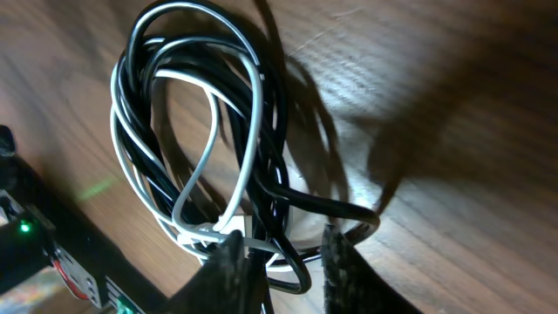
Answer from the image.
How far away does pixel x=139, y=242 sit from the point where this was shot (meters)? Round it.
~0.25 meters

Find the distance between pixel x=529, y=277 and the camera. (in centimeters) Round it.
~9 centimeters

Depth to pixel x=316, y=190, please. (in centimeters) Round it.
~12 centimeters

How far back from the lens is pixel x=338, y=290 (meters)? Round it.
~0.08 meters

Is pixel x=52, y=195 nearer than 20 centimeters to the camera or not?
no

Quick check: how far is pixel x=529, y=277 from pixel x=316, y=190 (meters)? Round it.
~0.07 meters

